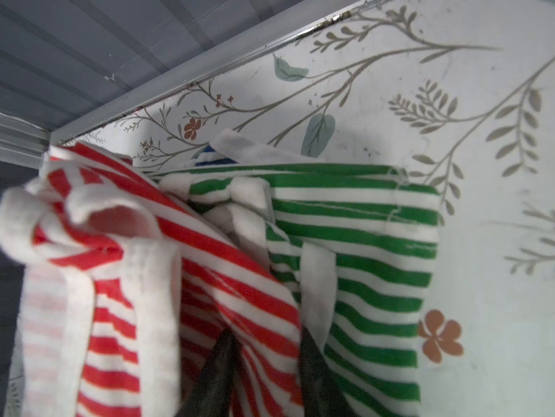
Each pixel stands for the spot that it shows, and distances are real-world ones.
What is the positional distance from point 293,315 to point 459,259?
0.069 m

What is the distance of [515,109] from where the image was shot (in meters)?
0.093

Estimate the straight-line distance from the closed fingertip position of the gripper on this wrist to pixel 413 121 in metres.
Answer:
0.109

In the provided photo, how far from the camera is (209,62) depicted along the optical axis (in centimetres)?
19.0

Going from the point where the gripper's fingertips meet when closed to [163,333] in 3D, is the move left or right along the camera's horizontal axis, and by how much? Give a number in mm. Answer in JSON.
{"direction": "left", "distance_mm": 27}

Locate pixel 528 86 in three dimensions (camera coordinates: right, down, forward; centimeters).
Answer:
(9.3, -4.3, 9.2)

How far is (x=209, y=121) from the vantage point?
157 millimetres

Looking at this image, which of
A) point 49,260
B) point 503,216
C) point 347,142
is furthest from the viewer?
point 347,142

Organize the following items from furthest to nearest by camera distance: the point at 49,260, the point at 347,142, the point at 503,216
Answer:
the point at 347,142
the point at 503,216
the point at 49,260

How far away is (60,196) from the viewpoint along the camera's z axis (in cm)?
7.0

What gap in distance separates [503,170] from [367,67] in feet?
0.230

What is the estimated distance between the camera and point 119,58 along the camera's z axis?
20.4cm

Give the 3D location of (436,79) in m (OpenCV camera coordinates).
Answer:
(0.068, -0.052, 0.105)

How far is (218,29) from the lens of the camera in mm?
180

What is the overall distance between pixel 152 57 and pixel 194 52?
0.041 meters

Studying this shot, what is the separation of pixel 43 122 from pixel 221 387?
40.7 centimetres

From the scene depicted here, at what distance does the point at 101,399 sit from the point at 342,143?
0.442 feet

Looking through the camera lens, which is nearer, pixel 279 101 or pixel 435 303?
pixel 435 303

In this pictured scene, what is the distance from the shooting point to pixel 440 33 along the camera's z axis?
0.350ft

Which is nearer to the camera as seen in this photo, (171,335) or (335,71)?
(171,335)

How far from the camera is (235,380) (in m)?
0.081

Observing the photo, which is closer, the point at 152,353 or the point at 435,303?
the point at 152,353

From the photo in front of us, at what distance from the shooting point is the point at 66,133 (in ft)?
0.971

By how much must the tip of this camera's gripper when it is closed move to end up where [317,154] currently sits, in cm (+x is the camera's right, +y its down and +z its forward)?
(2.6, -7.7, 2.8)

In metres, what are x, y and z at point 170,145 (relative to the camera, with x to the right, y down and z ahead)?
(-0.081, -0.045, 0.171)

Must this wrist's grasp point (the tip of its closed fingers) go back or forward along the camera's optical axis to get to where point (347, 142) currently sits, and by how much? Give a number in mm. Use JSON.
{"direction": "forward", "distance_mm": 22}

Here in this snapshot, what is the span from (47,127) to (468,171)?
1.494 feet
